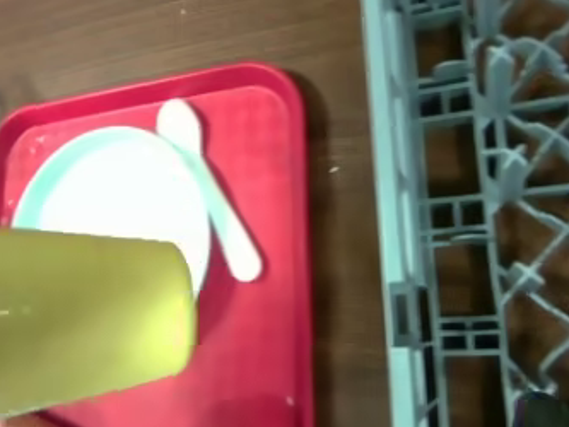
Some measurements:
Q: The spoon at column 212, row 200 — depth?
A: About 39.7 cm.
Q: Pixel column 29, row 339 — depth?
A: About 18.3 cm.
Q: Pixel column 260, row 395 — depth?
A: About 36.9 cm.
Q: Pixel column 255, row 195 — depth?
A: About 39.6 cm.
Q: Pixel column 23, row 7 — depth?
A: About 51.5 cm.
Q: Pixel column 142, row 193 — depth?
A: About 42.0 cm.
